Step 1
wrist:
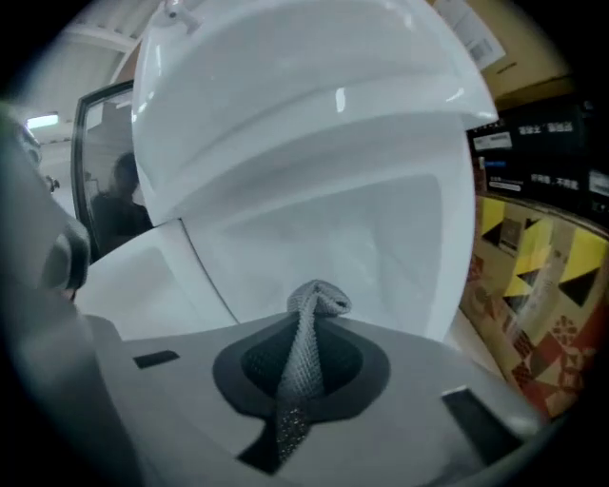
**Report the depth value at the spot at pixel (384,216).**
Roughly 4.9 in.

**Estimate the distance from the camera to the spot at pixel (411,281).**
Roughly 5.6 in.

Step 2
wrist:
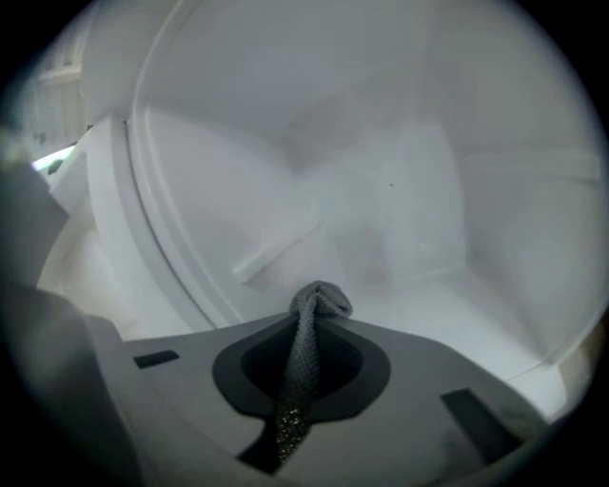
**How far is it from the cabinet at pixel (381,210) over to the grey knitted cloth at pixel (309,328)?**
Roughly 5.9 in.

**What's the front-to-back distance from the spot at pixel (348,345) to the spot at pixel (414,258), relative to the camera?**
Roughly 3.9 in.

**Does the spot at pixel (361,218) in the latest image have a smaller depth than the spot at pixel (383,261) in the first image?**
No.

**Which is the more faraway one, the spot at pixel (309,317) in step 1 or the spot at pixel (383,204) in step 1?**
The spot at pixel (383,204) in step 1.

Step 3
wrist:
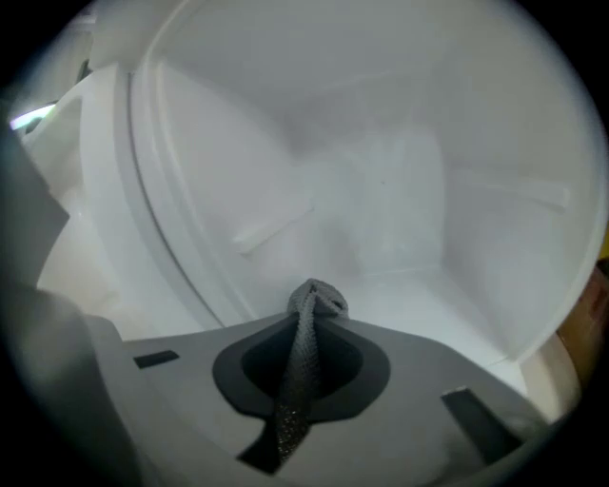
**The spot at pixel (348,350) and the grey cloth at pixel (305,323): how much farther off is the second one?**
Roughly 1.2 in.

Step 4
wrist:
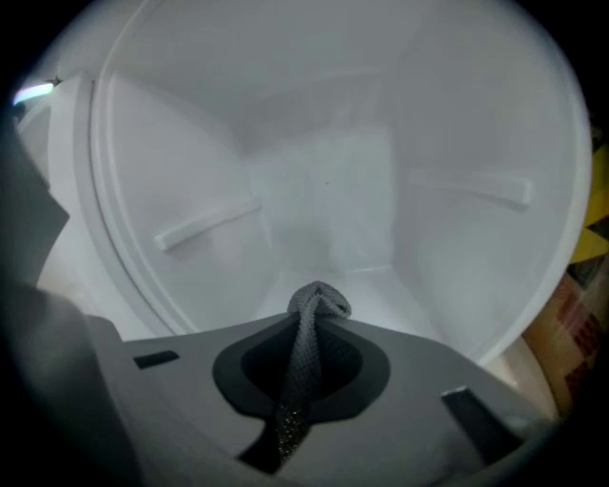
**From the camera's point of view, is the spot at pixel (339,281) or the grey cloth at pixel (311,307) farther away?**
The spot at pixel (339,281).

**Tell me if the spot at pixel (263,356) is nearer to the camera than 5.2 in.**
Yes.

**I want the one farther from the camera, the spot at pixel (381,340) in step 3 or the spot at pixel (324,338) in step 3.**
The spot at pixel (324,338) in step 3.

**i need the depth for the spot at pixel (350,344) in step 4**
Roughly 2.4 in.

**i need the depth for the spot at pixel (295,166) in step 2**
Roughly 7.0 in.

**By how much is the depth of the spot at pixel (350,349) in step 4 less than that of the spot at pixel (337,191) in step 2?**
4.4 in.

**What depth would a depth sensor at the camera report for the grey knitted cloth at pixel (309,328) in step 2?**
Roughly 3.5 in.

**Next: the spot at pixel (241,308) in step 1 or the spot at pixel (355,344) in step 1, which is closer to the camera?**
The spot at pixel (355,344) in step 1.

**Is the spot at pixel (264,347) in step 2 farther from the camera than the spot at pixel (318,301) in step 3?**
No.

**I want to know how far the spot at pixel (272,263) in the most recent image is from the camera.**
Roughly 8.8 in.

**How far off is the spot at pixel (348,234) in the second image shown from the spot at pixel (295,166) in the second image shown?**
Roughly 4.5 in.

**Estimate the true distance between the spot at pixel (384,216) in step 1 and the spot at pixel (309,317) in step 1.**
Roughly 4.3 in.

